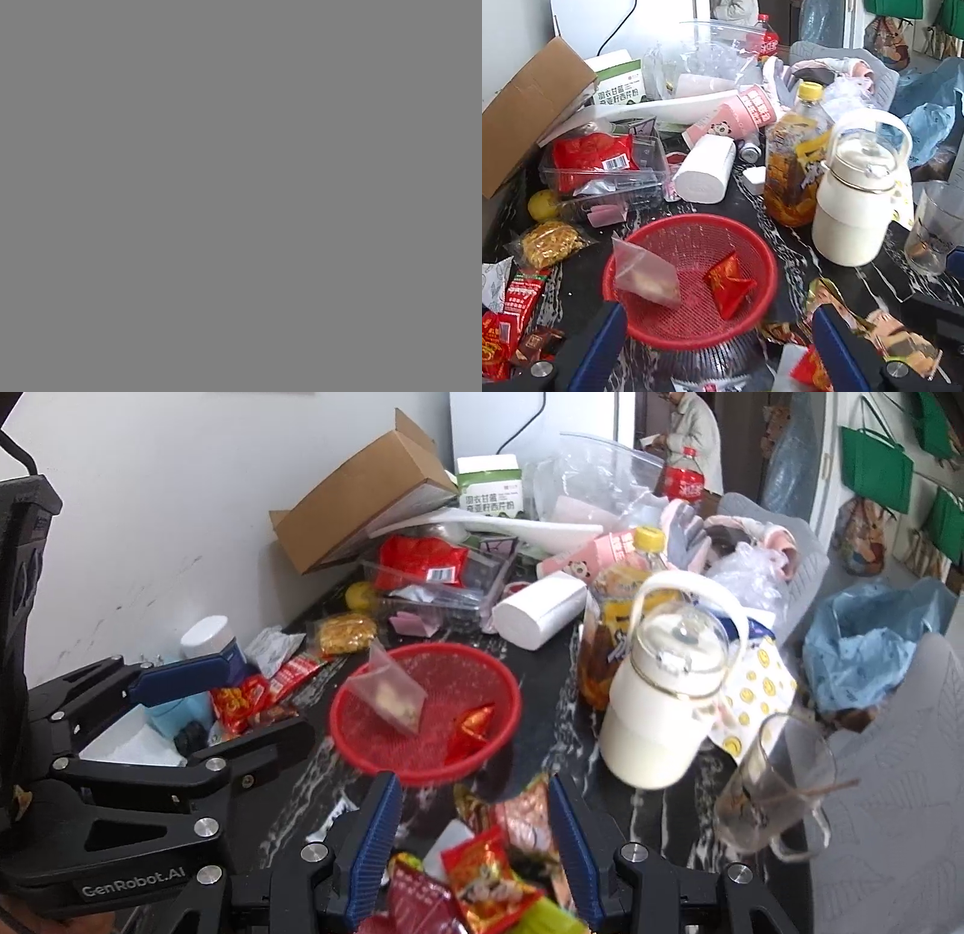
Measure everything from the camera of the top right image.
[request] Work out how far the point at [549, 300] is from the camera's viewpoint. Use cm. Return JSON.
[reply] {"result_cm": 33.7}
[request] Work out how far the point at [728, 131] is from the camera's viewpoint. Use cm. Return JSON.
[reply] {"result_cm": 57.8}
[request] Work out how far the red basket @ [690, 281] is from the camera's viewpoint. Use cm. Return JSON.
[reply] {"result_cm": 36.5}
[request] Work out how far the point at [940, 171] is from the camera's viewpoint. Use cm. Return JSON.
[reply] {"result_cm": 154.8}
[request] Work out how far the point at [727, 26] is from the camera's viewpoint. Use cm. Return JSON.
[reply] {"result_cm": 56.8}
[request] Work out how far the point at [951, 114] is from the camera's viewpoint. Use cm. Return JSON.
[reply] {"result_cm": 128.2}
